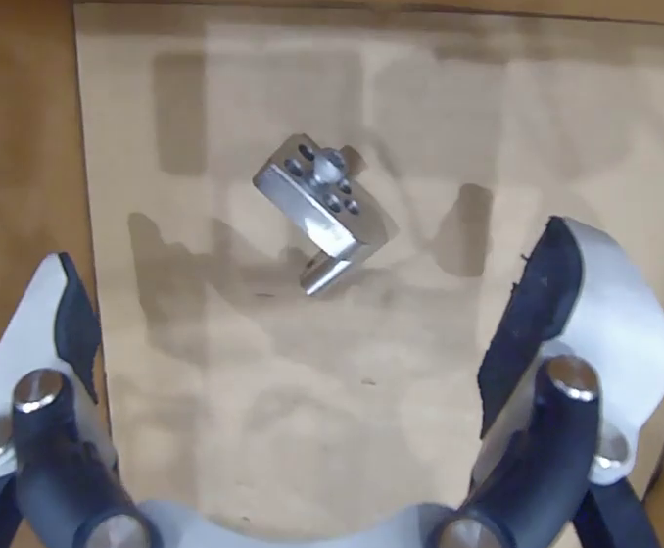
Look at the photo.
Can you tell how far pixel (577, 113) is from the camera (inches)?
I'd estimate 5.3 in.
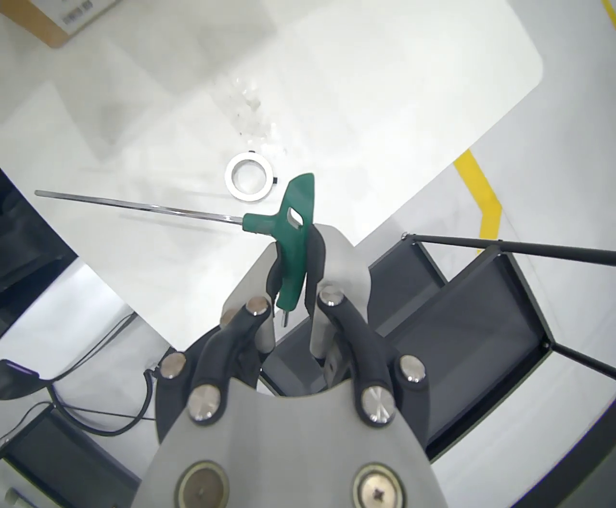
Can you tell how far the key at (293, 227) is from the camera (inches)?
I'd estimate 4.8 in.
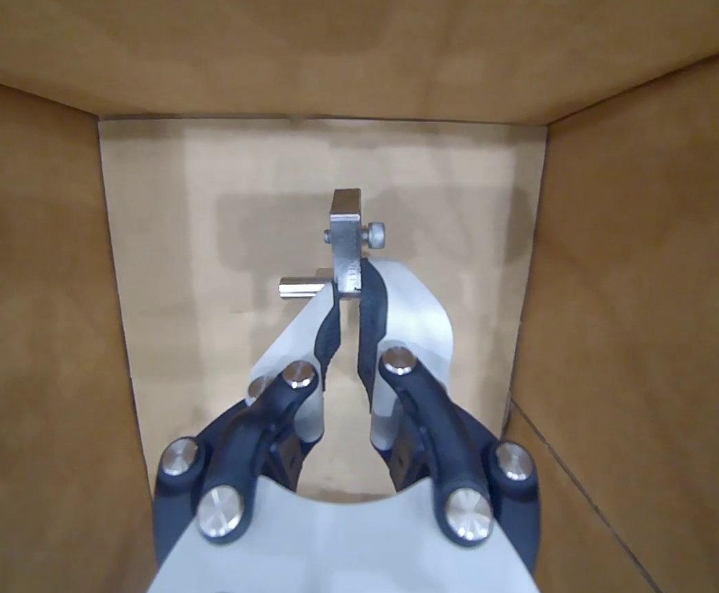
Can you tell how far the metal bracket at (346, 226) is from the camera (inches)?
I'd estimate 4.6 in.
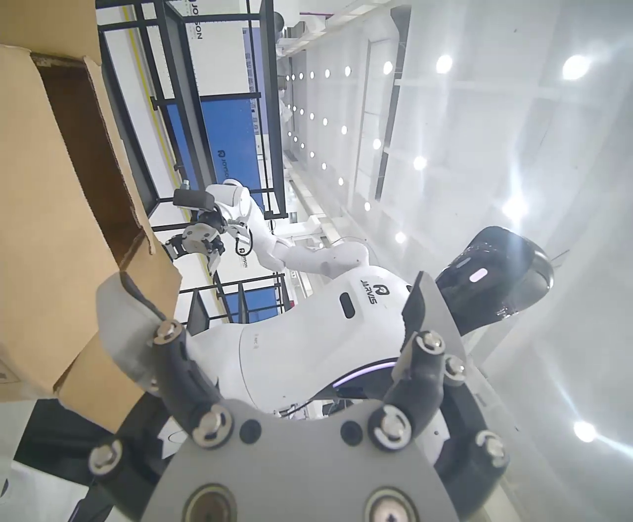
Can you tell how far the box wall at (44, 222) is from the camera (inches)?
I'd estimate 7.0 in.
